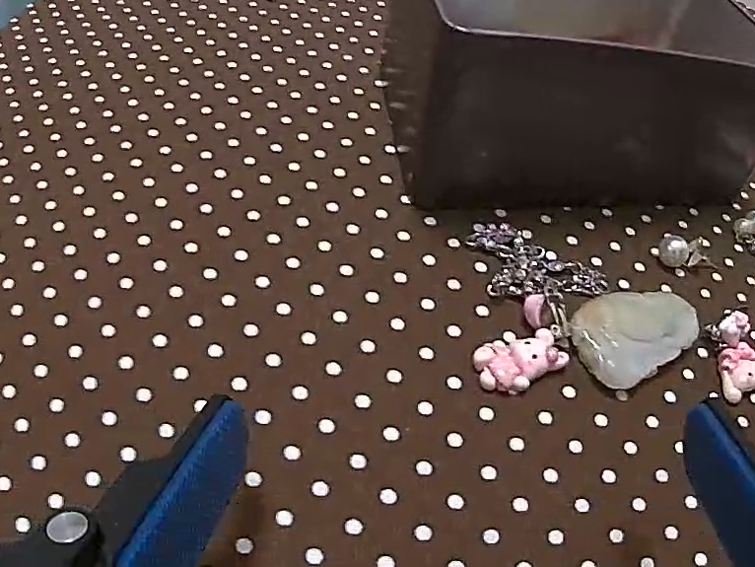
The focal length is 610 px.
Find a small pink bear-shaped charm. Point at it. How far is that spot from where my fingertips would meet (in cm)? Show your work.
Where the fingertips would meet: at (464, 398), depth ≈ 13.1 cm
Small pink bear-shaped charm: at (506, 363), depth ≈ 16.2 cm
Forward = object depth − fingertip depth = 16.2 − 13.1 = 3.1 cm
Right of the fingertips ≈ 1.1 cm
Down from the fingertips ≈ -0.2 cm
Total distance = √(forward² + right² + down²) = √(3.1² + 1.1² + (-0.2)²) = 3.3 cm
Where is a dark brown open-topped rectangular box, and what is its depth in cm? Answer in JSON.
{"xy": [544, 74], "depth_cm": 17.2}
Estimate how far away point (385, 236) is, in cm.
19.2
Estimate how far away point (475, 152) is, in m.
0.19
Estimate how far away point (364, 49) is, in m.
0.27
